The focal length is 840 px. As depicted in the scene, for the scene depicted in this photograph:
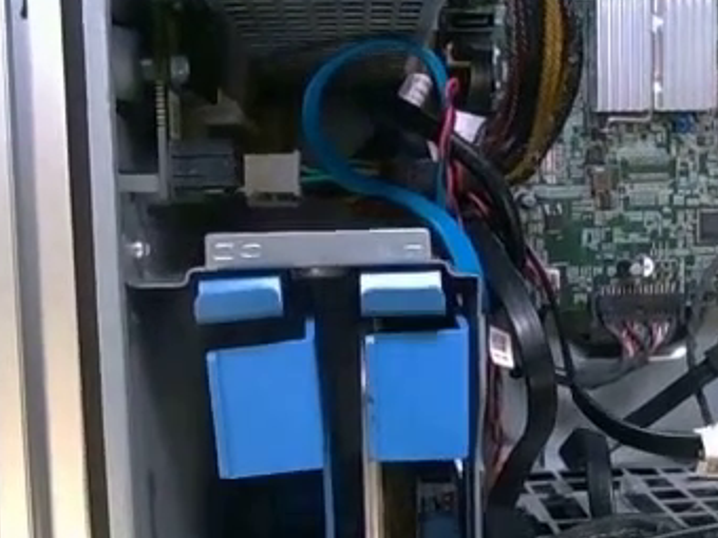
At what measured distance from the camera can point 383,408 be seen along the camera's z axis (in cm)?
16.6

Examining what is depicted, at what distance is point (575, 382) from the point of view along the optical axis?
0.291 metres

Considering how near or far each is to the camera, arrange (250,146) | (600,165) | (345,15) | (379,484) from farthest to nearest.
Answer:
1. (600,165)
2. (250,146)
3. (345,15)
4. (379,484)

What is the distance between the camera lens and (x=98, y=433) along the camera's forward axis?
0.507 feet

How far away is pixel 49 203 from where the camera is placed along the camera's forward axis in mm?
318

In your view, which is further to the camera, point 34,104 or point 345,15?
point 34,104

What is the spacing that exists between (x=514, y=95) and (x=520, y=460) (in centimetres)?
10.1

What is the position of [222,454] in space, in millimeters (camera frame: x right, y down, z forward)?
(-27, 37, 165)

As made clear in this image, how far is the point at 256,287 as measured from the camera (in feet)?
0.531

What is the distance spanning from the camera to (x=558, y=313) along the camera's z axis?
0.286 m

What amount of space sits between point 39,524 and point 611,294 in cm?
23.2

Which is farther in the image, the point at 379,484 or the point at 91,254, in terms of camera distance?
the point at 379,484

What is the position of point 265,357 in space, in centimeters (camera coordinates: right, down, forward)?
(-1.8, 1.7, 16.5)

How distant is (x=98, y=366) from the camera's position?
0.153 m

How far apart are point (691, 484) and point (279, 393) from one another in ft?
0.586

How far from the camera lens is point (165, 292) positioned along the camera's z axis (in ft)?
0.549

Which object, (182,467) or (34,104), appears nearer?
(182,467)

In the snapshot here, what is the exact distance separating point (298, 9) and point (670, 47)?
158mm

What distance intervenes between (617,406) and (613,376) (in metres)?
0.018

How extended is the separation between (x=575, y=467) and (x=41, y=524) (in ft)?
0.663

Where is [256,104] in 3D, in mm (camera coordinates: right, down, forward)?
(-28, -46, 234)

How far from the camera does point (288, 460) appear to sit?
0.546 ft

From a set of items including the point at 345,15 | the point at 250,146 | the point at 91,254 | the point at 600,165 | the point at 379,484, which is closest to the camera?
the point at 91,254
